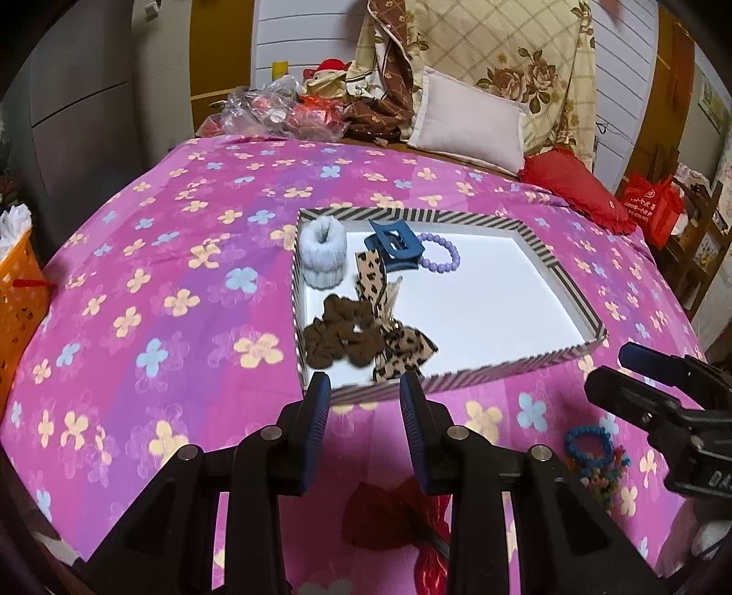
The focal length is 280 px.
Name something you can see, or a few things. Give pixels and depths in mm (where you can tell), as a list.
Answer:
- leopard bow (398, 348): 200 mm
- striped-rim tray (526, 294): 315 mm
- orange basket (17, 301)
- blue bead bracelet (589, 444)
- brown scrunchie (341, 337): 202 mm
- pale blue fluffy scrunchie (320, 256): 246 mm

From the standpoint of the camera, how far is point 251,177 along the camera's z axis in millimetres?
448

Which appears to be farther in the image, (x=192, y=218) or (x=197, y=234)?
(x=192, y=218)

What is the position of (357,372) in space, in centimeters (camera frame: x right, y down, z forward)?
(-0.8, 5.2, 22.3)

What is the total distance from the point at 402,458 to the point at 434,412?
0.382ft

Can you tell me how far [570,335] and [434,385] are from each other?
212 mm

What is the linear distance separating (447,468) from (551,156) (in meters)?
1.034

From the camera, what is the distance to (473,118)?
0.735 meters

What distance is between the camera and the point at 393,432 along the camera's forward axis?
194 millimetres

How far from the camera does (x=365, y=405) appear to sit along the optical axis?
207 millimetres

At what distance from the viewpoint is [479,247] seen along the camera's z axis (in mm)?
364

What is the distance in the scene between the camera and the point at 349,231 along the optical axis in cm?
34.6

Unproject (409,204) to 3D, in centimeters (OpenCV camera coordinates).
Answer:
(6.4, -15.5, 40.1)

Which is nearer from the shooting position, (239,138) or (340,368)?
(340,368)

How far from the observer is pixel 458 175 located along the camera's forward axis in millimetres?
550

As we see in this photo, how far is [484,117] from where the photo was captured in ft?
2.413

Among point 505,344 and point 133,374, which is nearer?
point 133,374

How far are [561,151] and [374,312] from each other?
102.8 centimetres
